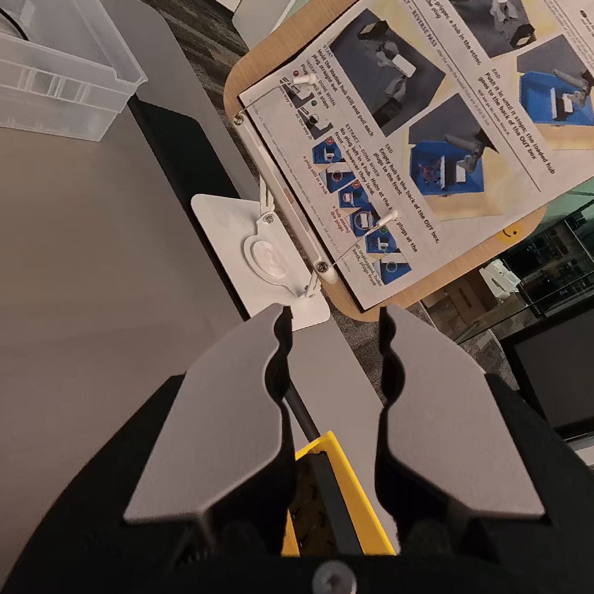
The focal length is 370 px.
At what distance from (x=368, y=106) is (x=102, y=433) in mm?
394

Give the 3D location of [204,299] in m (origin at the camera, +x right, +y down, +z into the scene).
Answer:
(-0.105, 0.007, 0.448)

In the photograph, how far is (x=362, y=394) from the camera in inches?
21.27

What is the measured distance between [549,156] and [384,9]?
0.742 ft

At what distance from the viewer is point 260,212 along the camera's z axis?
579 mm

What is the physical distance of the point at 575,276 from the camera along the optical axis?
4561 mm

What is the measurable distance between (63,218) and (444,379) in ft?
1.346

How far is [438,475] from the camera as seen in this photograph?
0.209ft

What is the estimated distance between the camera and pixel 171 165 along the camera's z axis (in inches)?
21.44

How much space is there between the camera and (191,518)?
0.062 m

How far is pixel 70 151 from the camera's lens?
1.465ft

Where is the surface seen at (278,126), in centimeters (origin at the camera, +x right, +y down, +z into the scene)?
(-1.7, -18.3, 42.7)

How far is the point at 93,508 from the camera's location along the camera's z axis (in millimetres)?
65

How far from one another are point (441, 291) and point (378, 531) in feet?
10.504

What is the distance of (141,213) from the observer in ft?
1.514

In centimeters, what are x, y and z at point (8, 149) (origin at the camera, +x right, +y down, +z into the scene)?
(-26.9, -13.6, 40.0)

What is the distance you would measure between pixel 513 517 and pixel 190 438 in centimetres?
6.3

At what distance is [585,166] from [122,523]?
427mm
